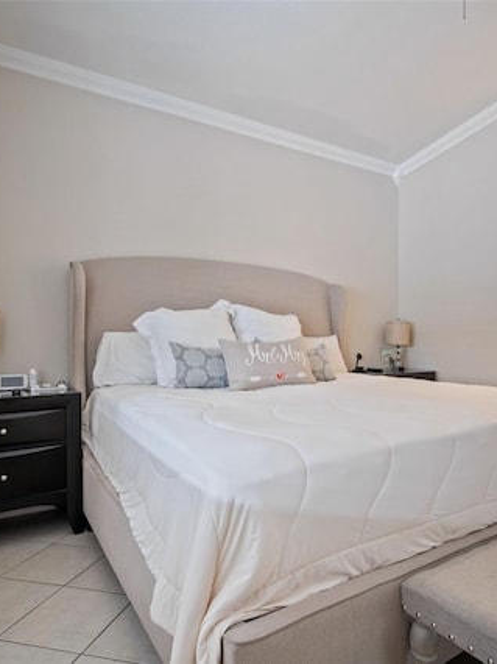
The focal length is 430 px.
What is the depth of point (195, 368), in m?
2.48
